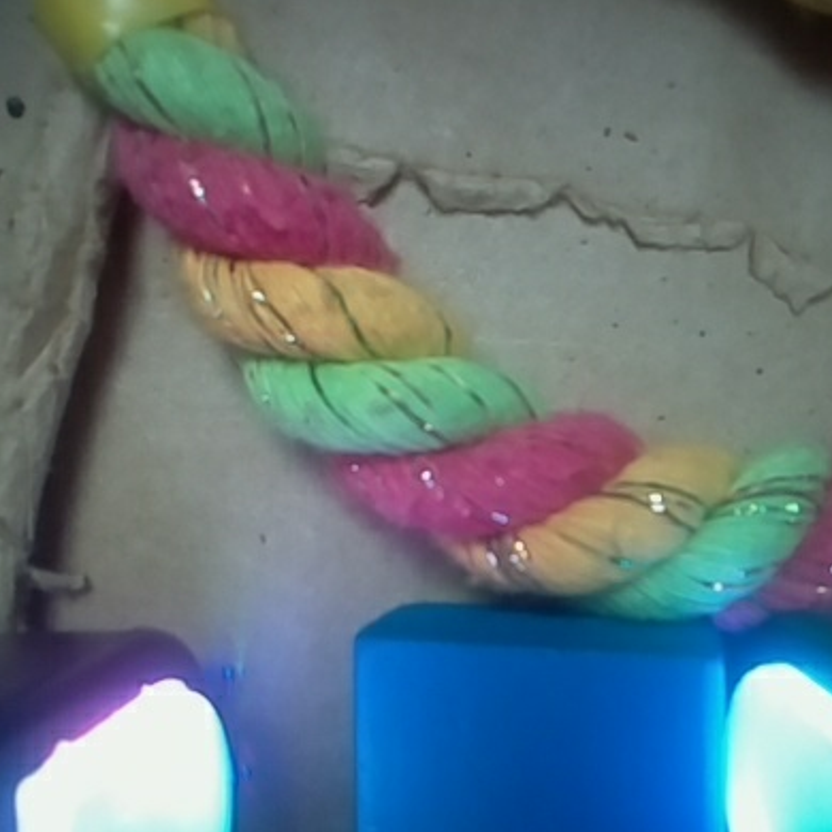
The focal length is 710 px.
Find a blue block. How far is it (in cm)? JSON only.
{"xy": [542, 754], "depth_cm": 5.4}
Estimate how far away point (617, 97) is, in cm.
7.2
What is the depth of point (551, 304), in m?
0.072
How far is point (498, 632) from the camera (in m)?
0.058
